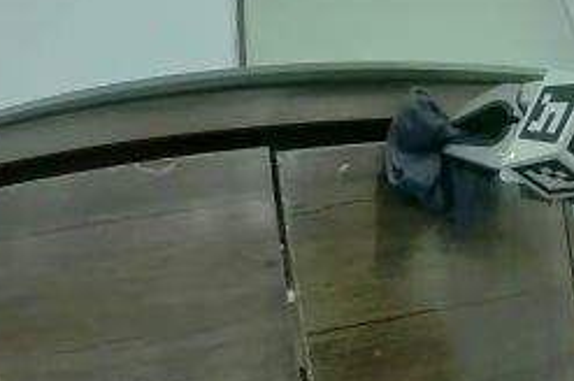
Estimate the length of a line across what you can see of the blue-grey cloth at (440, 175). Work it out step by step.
Actual size ≈ 14.5 cm
Edge pixels: (393, 122), (478, 218)
Size in the image = √((478 - 393)² + (218 - 122)²) = 128 px
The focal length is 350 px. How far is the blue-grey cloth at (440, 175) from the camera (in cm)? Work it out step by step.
Distance from the camera = focal length × actual size / size in the image = 350 × 14.5 / 128 = 39.6 cm
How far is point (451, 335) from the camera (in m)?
0.374
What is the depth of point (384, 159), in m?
0.375
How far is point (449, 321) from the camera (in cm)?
37.4
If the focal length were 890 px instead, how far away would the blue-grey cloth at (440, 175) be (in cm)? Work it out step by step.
Distance from the camera = focal length × actual size / size in the image = 890 × 14.5 / 128 = 100.8 cm
